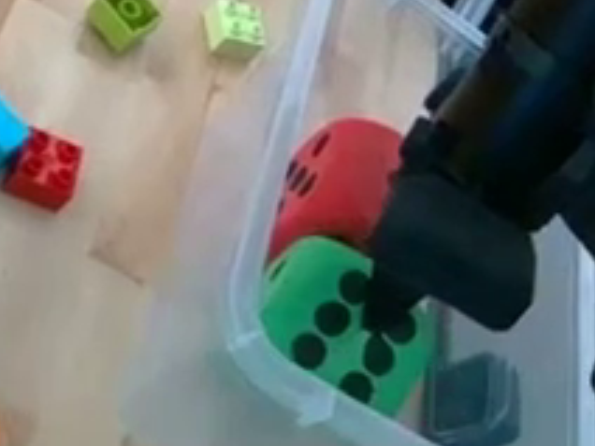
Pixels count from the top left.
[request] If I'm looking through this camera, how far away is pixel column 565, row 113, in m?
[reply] Estimated at 0.365 m.
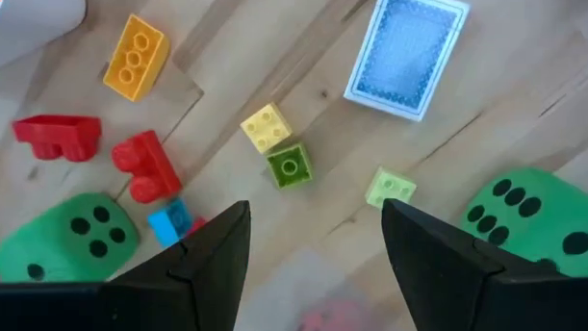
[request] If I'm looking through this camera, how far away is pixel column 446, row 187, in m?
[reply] Estimated at 0.283 m.
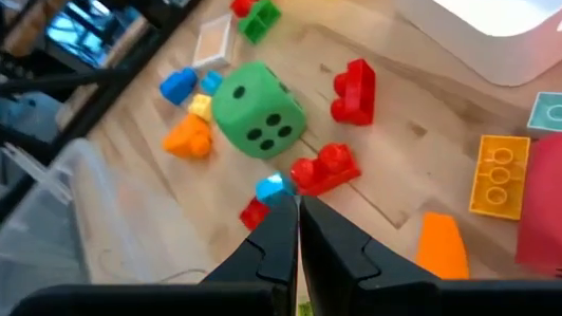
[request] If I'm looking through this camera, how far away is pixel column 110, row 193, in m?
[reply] Estimated at 0.307 m.
